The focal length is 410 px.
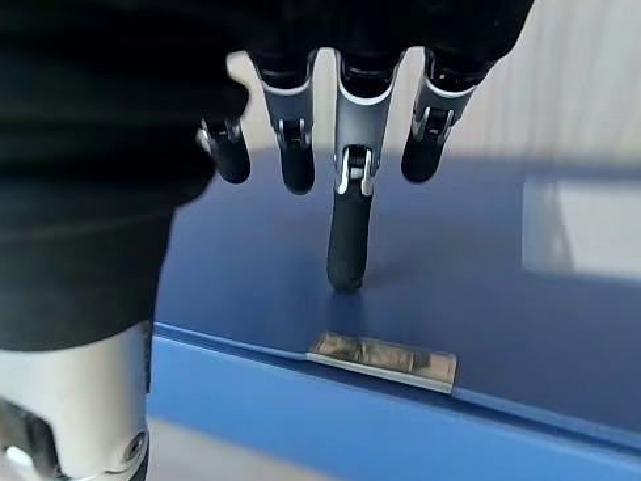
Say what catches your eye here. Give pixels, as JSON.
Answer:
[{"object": "metal clip", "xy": [383, 359]}]

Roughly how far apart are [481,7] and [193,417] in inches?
5.37

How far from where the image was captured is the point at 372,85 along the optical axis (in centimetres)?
10.8

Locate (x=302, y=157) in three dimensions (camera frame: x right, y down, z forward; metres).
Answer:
(-0.007, -0.032, 0.164)

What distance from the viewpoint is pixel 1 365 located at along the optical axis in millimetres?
58

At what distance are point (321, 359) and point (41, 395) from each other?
6.8 cm

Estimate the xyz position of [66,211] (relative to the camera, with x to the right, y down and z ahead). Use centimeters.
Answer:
(-3.1, -0.4, 4.8)

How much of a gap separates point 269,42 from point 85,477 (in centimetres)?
8.1

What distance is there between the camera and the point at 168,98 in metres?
0.052

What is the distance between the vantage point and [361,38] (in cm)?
8.2

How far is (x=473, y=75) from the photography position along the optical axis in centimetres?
12.4

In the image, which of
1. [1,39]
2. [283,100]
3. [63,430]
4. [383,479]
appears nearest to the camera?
[1,39]

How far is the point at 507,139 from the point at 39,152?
291mm

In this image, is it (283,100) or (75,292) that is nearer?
(75,292)

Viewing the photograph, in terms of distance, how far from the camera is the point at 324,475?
107 millimetres

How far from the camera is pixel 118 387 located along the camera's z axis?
0.219 ft

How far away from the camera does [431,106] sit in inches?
5.52

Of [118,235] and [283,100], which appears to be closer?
[118,235]
